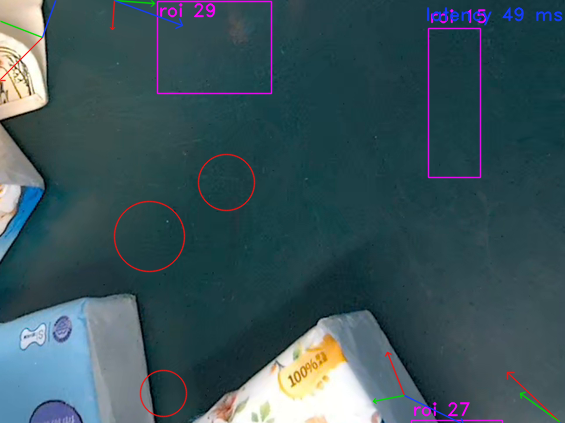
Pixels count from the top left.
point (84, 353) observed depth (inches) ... 13
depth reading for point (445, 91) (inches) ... 13
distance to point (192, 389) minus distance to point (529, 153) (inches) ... 3
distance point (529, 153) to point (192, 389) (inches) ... 9
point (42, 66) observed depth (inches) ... 17
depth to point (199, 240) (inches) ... 15
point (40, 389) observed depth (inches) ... 14
